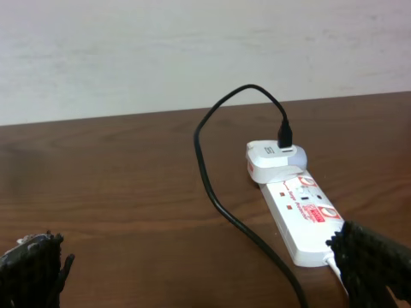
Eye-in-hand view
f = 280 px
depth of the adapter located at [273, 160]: 14 inches
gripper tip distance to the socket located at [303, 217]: 9 inches
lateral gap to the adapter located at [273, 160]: Right by 4 inches
